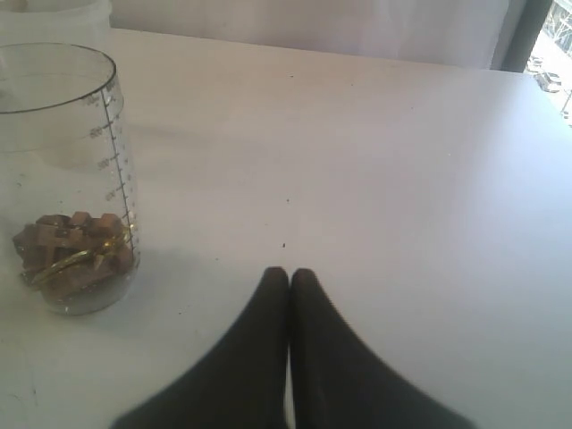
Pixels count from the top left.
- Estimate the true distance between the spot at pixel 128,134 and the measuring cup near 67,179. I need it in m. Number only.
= 0.262
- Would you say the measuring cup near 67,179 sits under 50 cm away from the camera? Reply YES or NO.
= YES.
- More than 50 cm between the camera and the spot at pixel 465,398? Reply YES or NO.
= NO.
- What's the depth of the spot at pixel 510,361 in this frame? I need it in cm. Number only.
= 27.5
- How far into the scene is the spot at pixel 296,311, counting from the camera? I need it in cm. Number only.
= 9.2
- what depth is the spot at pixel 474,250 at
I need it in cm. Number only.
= 35.2
